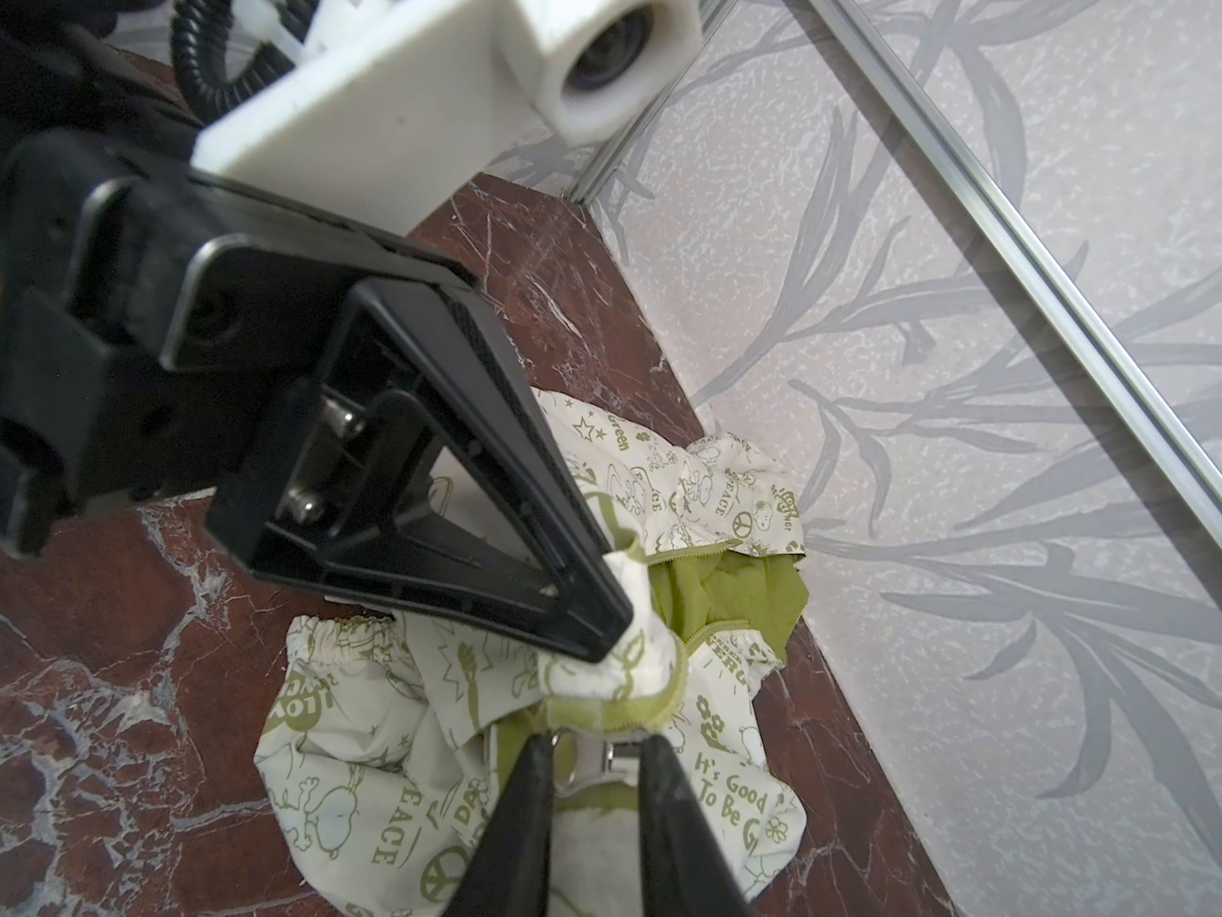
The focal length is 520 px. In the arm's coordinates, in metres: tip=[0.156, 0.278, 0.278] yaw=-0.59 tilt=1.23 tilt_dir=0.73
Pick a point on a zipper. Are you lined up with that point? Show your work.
Zipper: pixel (657, 698)
Going straight down, the gripper lands at: (293, 860)
Error right in the image ≈ 0.023 m
Error up in the image ≈ 0.014 m
Image right, in the arm's axes = (cos(yaw), sin(yaw)) = (cos(-0.59), sin(-0.59)) = (0.831, -0.556)
Image up, in the arm's axes = (-sin(yaw), cos(yaw)) = (0.556, 0.831)
Move = error right * image right + error up * image up = 0.023 * (0.831, -0.556) + 0.014 * (0.556, 0.831) = (0.027, -0.001) m
Target = tip + move = (0.156, 0.278) + (0.027, -0.001) = (0.183, 0.277) m
Distance to move = sqrt(0.027^2 + (-0.001)^2) = 0.027 m
Lined up (within 0.02 m)? 0.027 >= 0.02, so no
